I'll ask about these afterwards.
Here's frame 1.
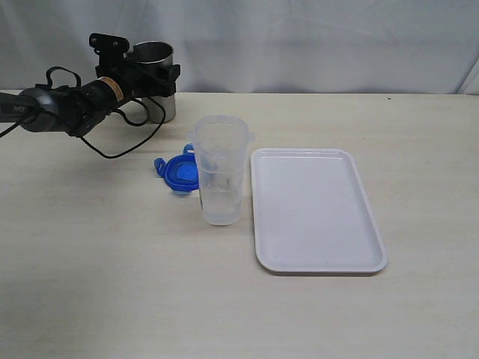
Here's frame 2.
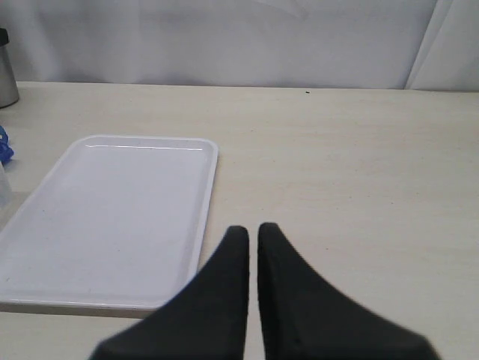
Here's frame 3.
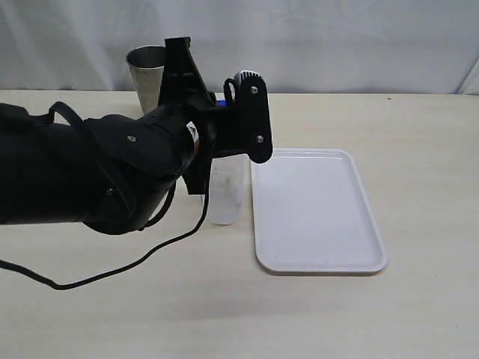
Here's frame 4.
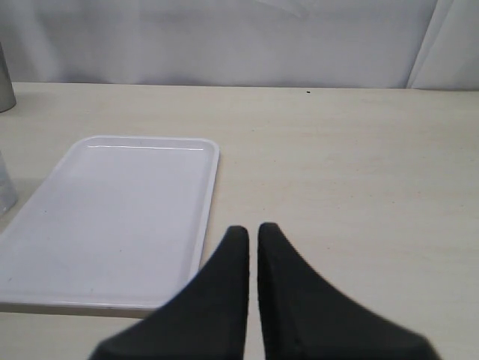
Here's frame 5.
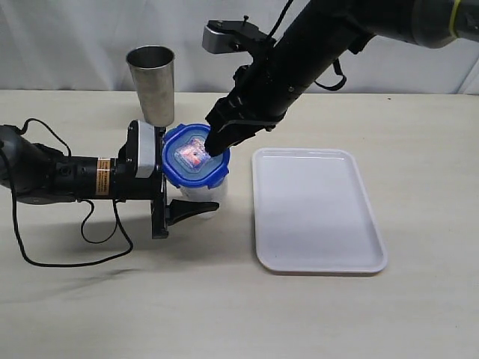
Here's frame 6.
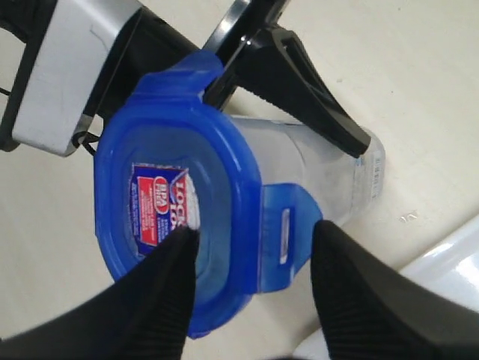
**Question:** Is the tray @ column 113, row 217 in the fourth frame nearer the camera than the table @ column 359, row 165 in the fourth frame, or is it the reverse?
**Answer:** the tray

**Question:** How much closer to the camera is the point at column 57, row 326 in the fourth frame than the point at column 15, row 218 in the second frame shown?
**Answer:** 8.6 centimetres

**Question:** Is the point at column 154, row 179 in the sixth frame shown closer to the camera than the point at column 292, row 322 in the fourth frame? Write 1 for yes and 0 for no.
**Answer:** 0

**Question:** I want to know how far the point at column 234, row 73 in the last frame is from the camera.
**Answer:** 15.3 centimetres

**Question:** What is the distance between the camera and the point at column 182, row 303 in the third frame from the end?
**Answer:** 7.0 centimetres

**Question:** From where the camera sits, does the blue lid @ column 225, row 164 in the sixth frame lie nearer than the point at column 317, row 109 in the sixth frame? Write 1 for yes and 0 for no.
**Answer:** 1

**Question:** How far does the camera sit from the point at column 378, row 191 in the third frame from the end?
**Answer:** 41.7 centimetres

